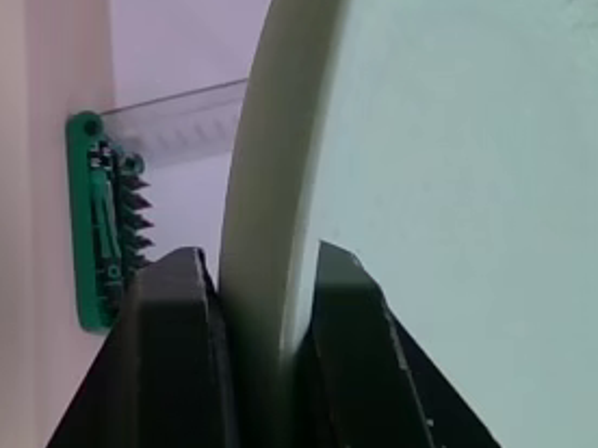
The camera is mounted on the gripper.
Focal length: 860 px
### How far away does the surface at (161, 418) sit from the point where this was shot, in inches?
2.5in.

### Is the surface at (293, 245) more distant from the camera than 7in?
Nope.

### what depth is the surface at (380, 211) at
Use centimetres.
13.1cm.

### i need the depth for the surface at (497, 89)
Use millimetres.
164mm.

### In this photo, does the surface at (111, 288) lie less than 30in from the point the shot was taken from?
Yep.

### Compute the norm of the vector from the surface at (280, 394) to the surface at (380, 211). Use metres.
0.062m.

